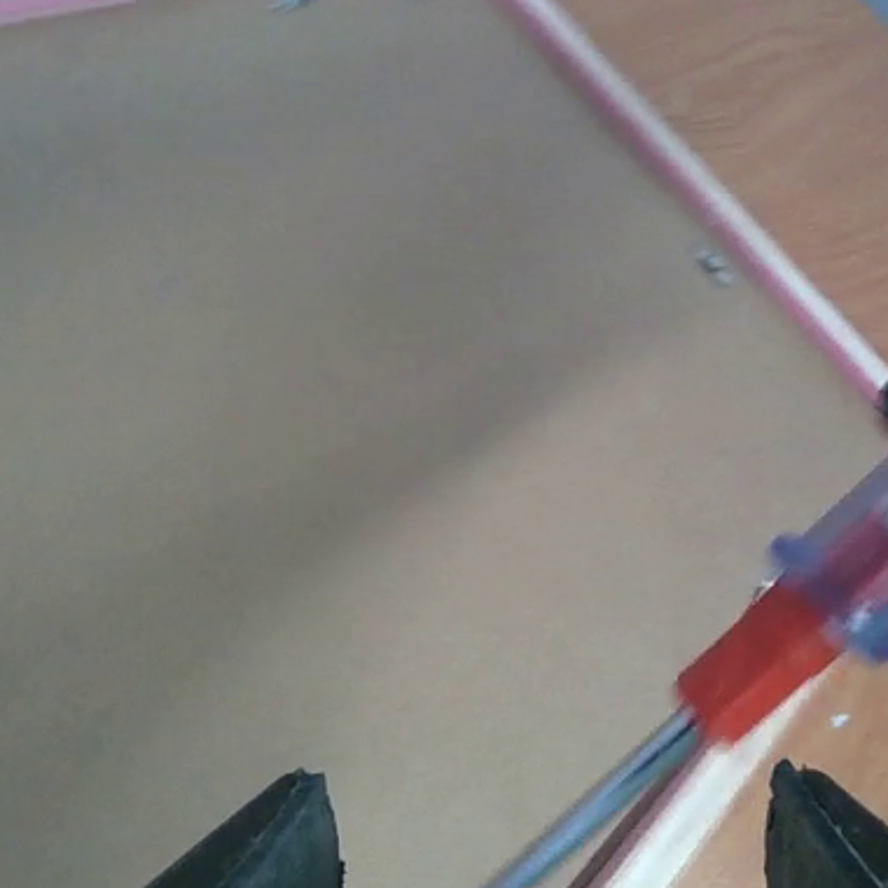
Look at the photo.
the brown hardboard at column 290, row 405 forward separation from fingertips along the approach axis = 18.3 cm
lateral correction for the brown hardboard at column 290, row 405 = Left
